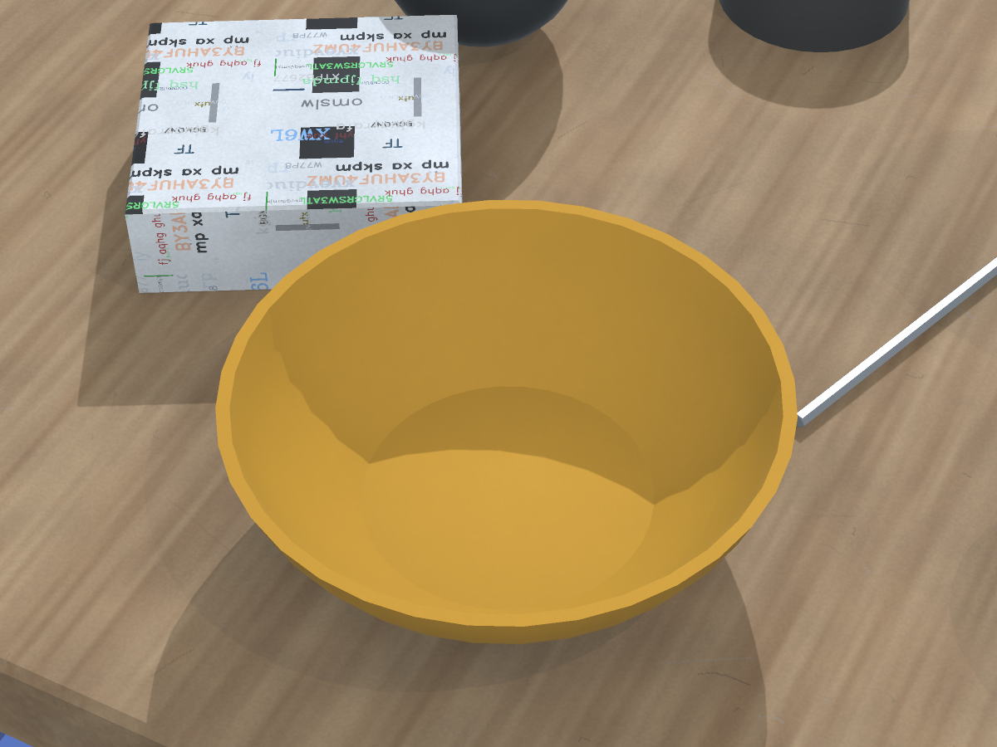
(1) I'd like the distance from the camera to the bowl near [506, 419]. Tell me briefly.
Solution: Maybe 51.3 cm.
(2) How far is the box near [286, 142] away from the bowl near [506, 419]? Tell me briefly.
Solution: Close to 9.2 cm.
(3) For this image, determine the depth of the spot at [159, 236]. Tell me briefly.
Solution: Around 53.4 cm.
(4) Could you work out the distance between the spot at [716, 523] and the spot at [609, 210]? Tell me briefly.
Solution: The distance is about 12.2 cm.
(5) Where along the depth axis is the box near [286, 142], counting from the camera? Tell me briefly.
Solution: 54.5 cm or so.
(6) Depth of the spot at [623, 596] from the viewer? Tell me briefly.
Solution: 43.6 cm from the camera.
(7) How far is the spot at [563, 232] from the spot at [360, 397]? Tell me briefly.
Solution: Roughly 6.0 cm.
